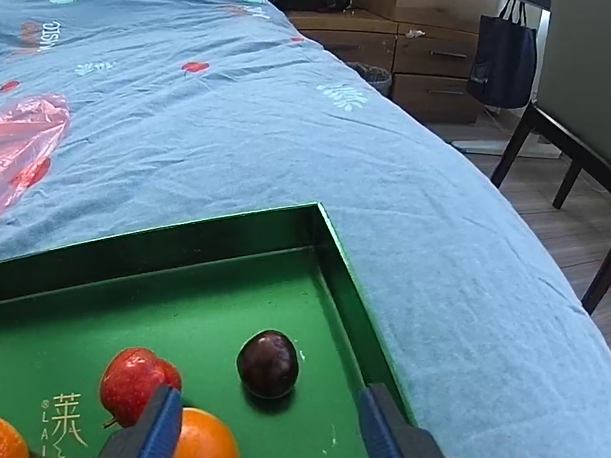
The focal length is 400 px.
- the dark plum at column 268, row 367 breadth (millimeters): 26
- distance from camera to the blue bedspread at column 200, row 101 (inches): 15.9
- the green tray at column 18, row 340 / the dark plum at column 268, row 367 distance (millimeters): 147
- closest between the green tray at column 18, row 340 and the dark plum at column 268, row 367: dark plum
